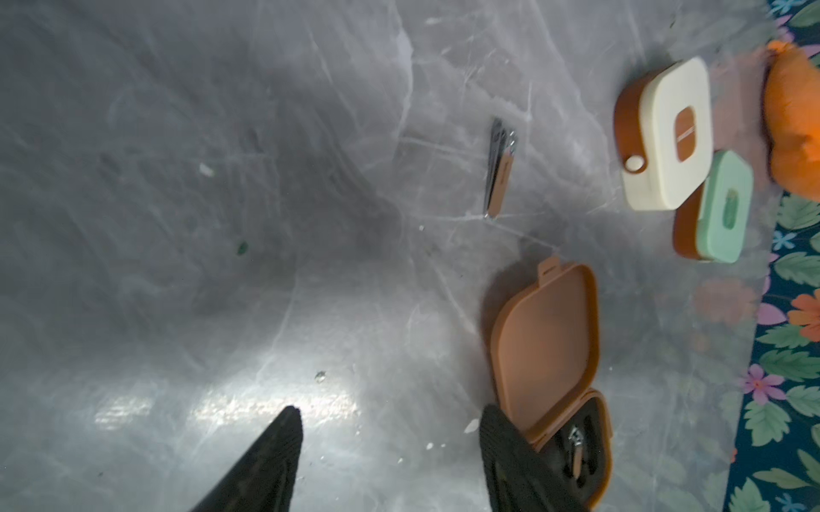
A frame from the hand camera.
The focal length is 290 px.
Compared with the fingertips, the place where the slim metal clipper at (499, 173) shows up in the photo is higher.
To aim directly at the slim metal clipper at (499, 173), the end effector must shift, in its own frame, up.
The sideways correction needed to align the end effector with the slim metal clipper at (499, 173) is 6.6 centimetres to the right.
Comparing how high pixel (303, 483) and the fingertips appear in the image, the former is lower.
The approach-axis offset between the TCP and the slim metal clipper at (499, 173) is 12.4 centimetres.
